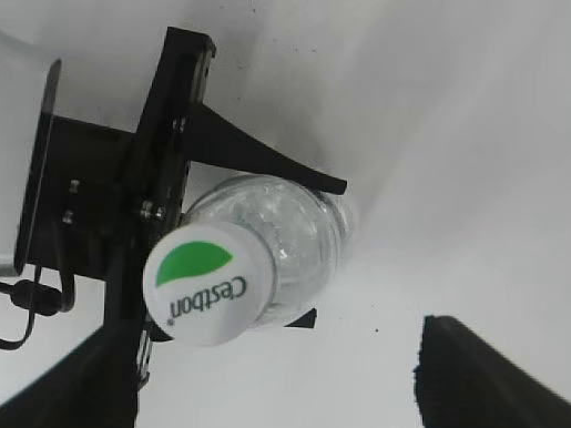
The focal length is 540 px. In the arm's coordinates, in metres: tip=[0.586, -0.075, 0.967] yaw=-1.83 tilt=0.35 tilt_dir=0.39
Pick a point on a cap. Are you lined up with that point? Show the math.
Cap: at (205, 283)
Spot straight below the gripper: (331, 268)
Error right in the image: about -0.024 m
Error up in the image: about 0.012 m (as if seen from straight overhead; perspective puts the point's pixel below the landing spot)
Image right, in the arm's axes = (cos(yaw), sin(yaw)) = (cos(-1.83), sin(-1.83)) = (-0.256, -0.967)
Image up, in the arm's axes = (-sin(yaw), cos(yaw)) = (0.967, -0.256)
Move = error right * image right + error up * image up = -0.024 * (-0.256, -0.967) + 0.012 * (0.967, -0.256) = (0.018, 0.020) m
Goal = tip + move = (0.586, -0.075) + (0.018, 0.020) = (0.604, -0.055) m
Length of the move = sqrt(0.018^2 + 0.020^2) = 0.027 m
Lined up (within 0.02 m)? 0.027 >= 0.02, so no
